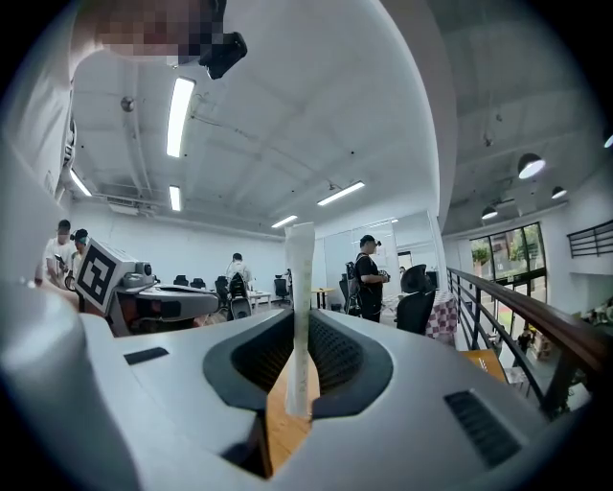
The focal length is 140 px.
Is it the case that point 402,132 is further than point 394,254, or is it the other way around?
point 394,254

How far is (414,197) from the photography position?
2923 millimetres

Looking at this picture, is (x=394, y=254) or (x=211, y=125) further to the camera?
(x=394, y=254)

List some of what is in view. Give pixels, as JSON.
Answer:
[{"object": "straw", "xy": [299, 308]}]

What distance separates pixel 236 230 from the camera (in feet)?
16.283

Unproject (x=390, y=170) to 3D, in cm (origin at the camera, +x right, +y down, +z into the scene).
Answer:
(223.1, -185.5, 322.5)

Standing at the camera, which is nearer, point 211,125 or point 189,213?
point 211,125

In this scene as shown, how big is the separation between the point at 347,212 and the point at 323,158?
6.022ft

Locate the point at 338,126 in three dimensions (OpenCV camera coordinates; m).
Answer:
(0.638, -2.162, 2.257)

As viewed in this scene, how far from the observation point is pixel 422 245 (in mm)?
2869

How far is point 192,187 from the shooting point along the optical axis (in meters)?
3.573

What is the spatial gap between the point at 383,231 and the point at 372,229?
1.067 feet

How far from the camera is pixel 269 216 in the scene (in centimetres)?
591.5

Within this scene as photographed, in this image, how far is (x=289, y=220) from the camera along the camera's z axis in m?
4.419

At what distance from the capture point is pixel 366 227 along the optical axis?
382.3 cm

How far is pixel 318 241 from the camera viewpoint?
5.033 metres

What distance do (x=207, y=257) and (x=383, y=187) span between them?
5.935 m

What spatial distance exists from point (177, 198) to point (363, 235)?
4728 mm
